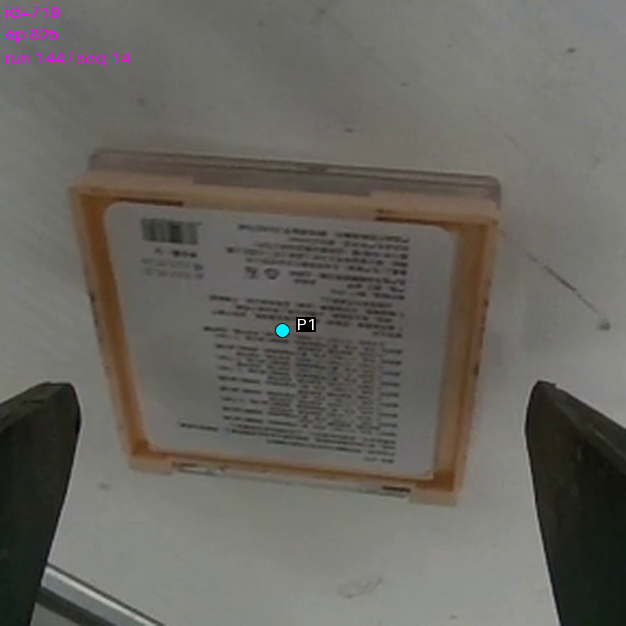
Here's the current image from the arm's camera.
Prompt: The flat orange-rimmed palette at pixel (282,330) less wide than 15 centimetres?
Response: Yes.

